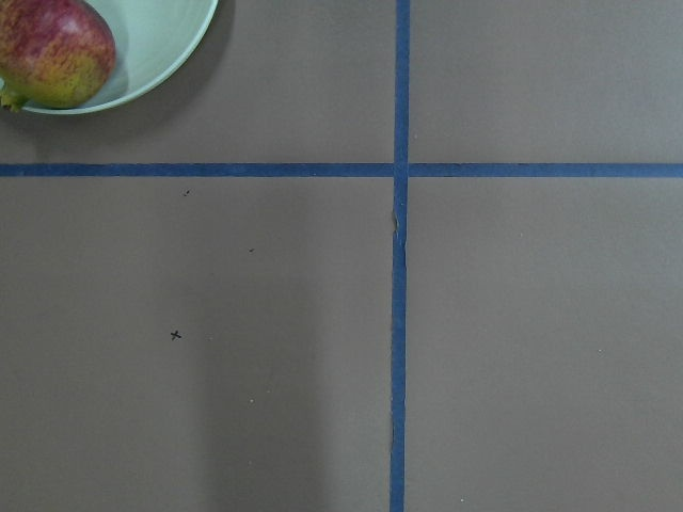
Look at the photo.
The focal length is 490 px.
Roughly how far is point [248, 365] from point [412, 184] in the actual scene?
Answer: I'd say 18.3 cm.
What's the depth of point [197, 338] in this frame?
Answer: I'd estimate 37.2 cm.
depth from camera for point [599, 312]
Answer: The depth is 35.8 cm.
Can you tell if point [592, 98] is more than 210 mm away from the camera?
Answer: yes
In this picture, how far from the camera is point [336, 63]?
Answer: Depth: 36.8 cm.
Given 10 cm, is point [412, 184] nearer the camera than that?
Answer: no
